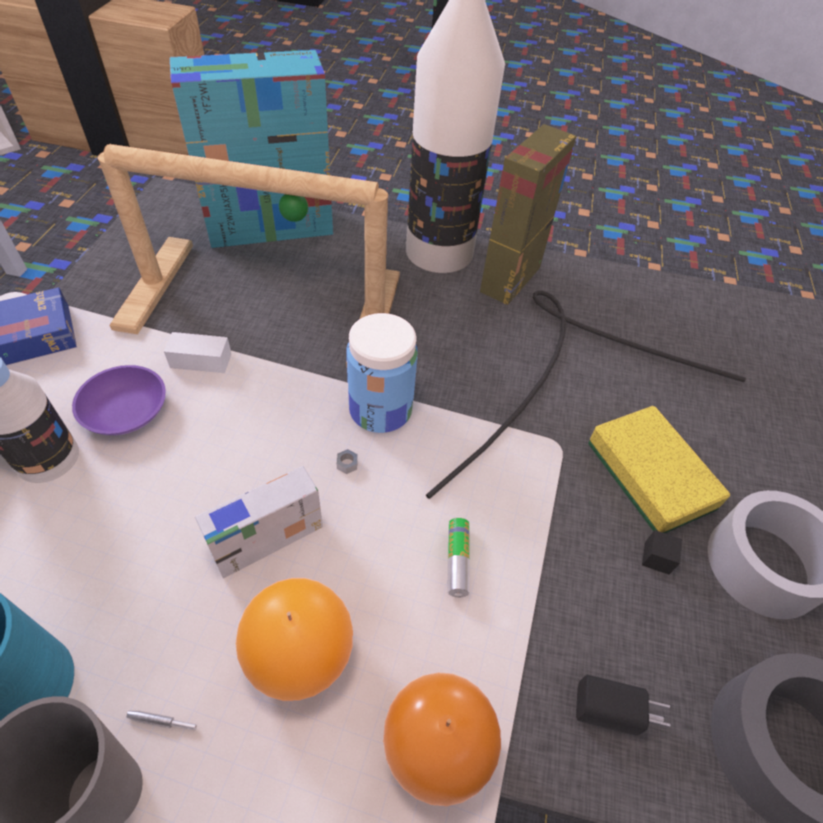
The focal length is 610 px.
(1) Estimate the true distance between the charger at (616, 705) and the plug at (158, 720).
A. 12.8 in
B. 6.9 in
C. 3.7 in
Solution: A.
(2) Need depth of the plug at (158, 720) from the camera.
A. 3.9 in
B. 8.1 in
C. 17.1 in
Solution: C.
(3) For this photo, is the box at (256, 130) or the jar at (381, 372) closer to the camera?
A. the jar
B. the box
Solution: A.
